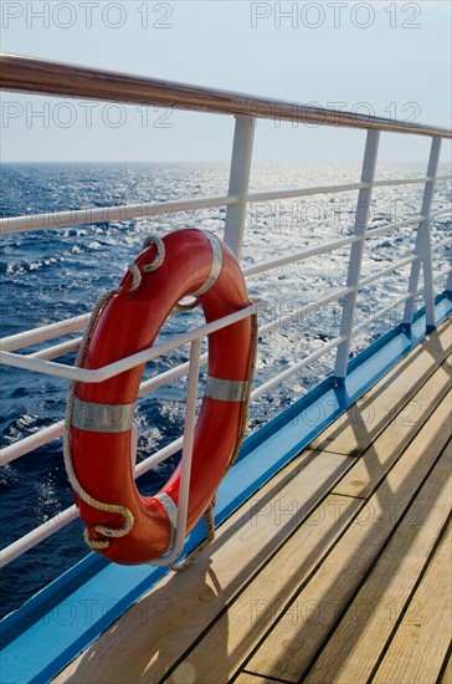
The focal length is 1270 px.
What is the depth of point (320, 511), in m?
3.809
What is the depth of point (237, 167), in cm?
356.5
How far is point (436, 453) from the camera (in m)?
4.318
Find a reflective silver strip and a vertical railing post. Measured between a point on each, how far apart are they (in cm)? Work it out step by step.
Reflective silver strip: pixel (102, 417), depth ≈ 287.2 cm
Vertical railing post: pixel (357, 250), depth ≈ 484.0 cm
Difference across the image ≈ 93.3 cm
Depth difference = 484.0 - 287.2 = 196.8 cm
Distance = √(difference across the image² + depth difference²) = √(93.3² + 196.8²) = 217.8 cm
